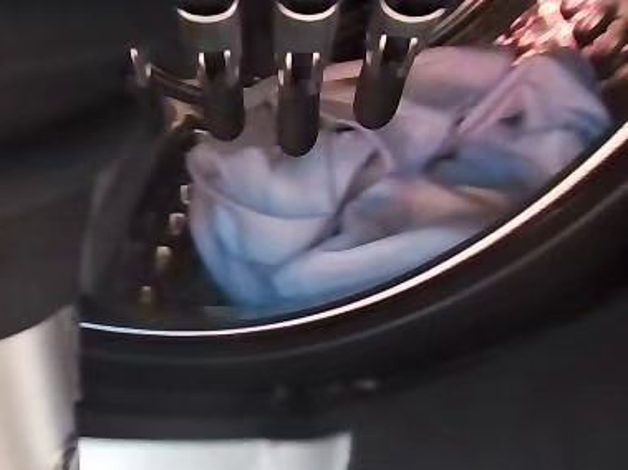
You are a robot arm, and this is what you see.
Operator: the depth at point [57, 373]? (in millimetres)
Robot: Estimated at 67 millimetres.
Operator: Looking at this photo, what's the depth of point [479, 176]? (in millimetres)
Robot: I'd say 332 millimetres.
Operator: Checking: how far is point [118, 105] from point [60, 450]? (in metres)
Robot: Somewhere around 0.052 metres.
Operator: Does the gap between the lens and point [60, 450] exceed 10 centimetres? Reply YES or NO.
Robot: NO
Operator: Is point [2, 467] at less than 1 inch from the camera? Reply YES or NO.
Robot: NO
